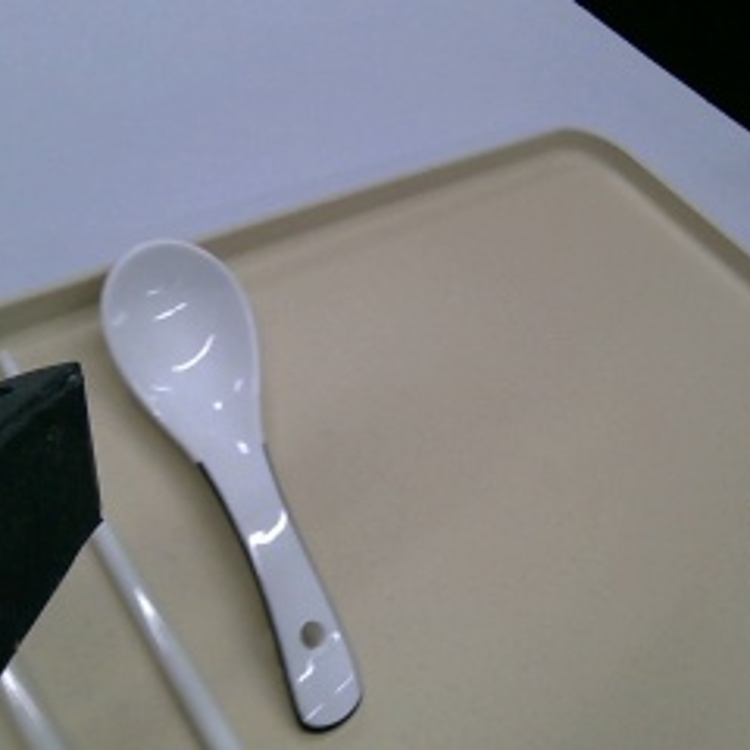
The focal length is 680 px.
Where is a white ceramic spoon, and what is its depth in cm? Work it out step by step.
Location: (214, 410)
Edges: (138, 247), (362, 683)
Apparent span = √((362 - 138)² + (683 - 247)²) = 490 px
True span ≈ 13.1 cm
Distance from the camera = focal length × true span / apparent span = 680 × 13.1 / 490 = 18.2 cm
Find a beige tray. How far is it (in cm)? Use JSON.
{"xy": [573, 389], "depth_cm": 25.2}
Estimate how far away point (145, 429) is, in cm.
18.5
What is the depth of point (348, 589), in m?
0.18
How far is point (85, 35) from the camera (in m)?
0.29
